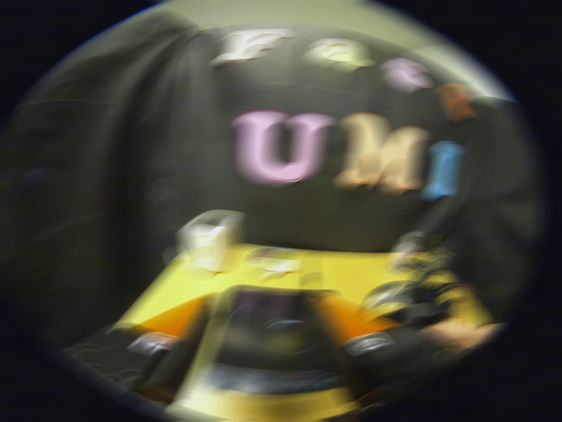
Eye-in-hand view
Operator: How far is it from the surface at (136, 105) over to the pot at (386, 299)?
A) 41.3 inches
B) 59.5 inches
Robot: A)
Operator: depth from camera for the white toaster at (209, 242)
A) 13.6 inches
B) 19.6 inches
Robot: B)
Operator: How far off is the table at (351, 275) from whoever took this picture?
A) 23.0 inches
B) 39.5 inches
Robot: A)
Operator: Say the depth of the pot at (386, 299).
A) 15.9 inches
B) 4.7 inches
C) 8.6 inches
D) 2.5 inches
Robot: A)
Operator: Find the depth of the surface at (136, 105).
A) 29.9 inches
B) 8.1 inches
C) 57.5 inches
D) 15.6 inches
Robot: D)
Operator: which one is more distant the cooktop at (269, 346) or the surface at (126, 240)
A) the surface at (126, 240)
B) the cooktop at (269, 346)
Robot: A)
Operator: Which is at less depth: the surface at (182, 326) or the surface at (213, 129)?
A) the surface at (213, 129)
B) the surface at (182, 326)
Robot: B)
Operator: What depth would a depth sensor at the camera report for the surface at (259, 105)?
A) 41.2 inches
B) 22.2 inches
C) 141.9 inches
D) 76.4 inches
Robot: B)
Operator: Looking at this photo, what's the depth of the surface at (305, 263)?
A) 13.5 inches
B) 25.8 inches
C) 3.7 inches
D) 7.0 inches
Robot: B)
